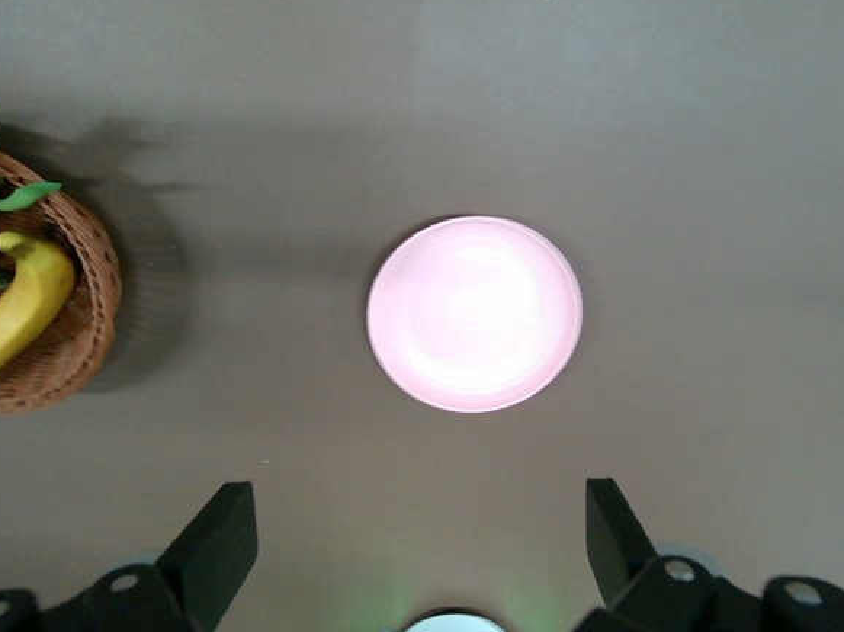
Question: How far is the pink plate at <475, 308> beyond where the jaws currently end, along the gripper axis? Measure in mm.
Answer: 375 mm.

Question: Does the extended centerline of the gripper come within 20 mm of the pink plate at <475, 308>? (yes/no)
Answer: No.

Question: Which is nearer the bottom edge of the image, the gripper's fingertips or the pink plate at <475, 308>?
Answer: The gripper's fingertips.

